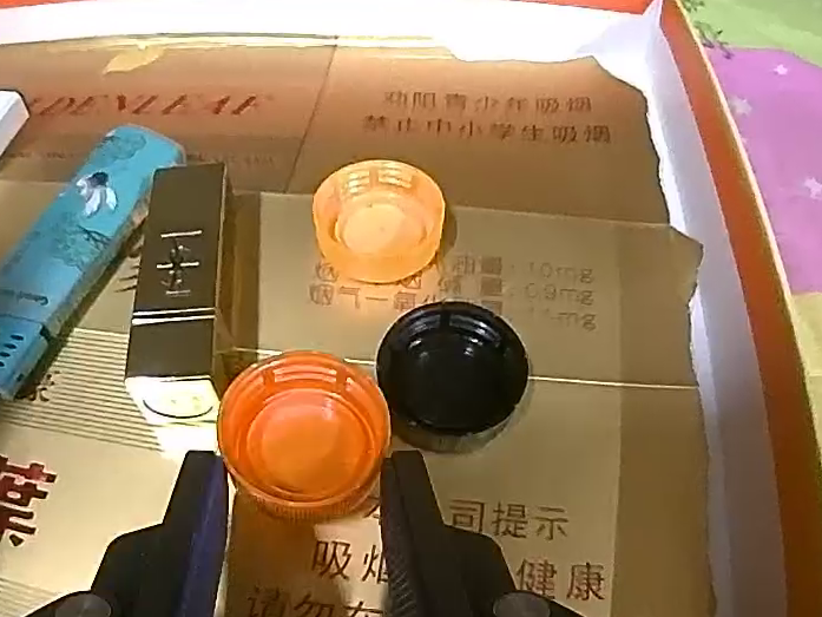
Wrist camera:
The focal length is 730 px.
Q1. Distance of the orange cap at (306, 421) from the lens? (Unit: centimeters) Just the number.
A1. 13.0

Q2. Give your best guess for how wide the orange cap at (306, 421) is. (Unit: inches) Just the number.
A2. 1.2

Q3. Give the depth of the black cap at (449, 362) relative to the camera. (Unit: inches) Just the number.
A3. 5.6

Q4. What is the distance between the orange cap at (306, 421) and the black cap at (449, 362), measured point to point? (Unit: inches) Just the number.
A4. 1.3

